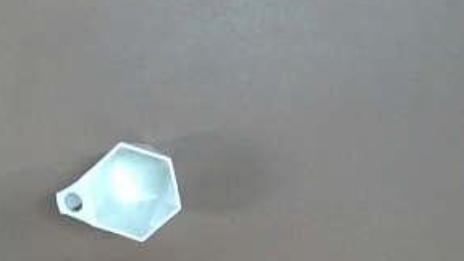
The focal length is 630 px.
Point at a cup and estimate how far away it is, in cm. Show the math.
Position in the image: (123, 195)
Endpoints: (90, 225), (170, 159)
Apparent size = sqrt((170 - 90)**2 + (225 - 159)**2) = 104 px
Actual size ~ 10.2 cm
Distance from the camera = focal length * actual size / apparent size = 630 * 10.2 / 104 = 61.8 cm
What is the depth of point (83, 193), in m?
0.589
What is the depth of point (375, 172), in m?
0.613
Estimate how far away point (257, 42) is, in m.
0.597
